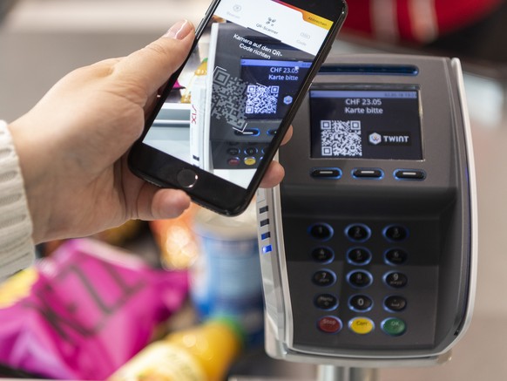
Question: Work out how far the card reader slot is from the camera's viewpoint.
Answer: 67.3 cm

Question: Could you tell me whether the payment terminal would fit into a gap 6 cm wide? (yes/no)
Answer: no

Question: From end to end, how long is the card reader slot?
Answer: 6.4 cm

Question: Give me the width of the terminal keypad, please.
Answer: 7.0 cm

Question: Distance of the payment terminal from the lens?
Answer: 65.8 cm

